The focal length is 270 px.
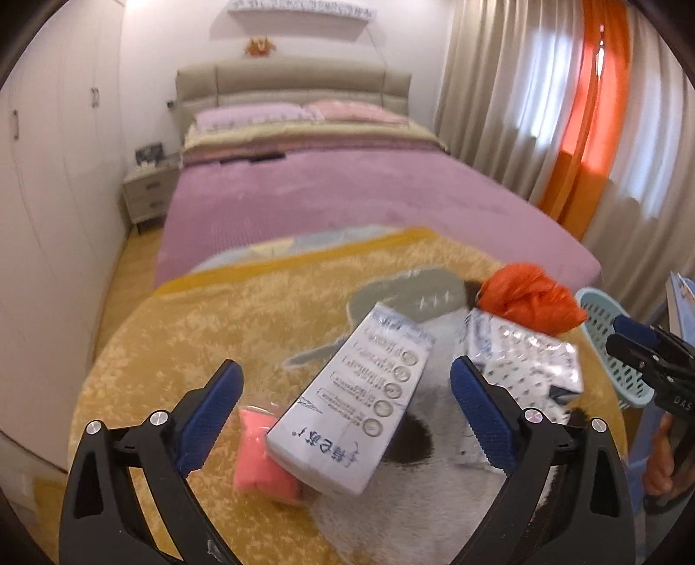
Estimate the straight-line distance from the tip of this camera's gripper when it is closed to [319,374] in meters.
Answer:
0.02

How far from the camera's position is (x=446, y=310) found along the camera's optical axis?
0.26 m

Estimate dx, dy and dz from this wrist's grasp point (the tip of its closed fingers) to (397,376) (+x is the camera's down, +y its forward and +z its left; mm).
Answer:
(18, 23, -30)

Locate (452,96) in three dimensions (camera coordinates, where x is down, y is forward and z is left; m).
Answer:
(-1.867, 1.969, -1.024)

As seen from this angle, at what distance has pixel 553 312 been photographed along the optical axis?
204mm

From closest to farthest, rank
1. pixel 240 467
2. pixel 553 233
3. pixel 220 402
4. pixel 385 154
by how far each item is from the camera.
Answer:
1. pixel 220 402
2. pixel 240 467
3. pixel 553 233
4. pixel 385 154

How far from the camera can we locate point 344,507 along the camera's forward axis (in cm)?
12.8

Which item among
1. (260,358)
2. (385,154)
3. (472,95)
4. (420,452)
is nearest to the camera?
(420,452)

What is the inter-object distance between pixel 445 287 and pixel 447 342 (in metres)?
0.07

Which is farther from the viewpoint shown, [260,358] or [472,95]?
[472,95]

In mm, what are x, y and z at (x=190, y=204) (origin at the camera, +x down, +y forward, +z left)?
(-299, 805, 562)

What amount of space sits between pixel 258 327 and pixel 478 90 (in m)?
2.59

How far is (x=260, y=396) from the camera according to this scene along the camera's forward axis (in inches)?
6.96

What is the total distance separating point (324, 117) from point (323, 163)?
472mm

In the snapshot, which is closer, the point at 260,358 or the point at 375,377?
the point at 375,377

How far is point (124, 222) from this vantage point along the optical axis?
1.42 metres

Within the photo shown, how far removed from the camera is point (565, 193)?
1336 mm

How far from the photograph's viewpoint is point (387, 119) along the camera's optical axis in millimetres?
1530

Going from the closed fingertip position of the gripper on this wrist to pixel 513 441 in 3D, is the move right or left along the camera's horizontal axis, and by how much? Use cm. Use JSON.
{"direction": "right", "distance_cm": 4.8}

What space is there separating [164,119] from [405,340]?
7.540 feet

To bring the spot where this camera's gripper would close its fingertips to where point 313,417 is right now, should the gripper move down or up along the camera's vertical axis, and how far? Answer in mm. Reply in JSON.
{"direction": "down", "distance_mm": 29}

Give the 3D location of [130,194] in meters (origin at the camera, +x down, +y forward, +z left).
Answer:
(-0.658, 1.326, 1.527)

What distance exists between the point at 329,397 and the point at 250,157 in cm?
136.2

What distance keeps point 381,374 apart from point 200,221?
0.78 m

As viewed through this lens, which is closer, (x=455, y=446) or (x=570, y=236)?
(x=455, y=446)

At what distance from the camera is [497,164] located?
181.4cm

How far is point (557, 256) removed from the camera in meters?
0.82
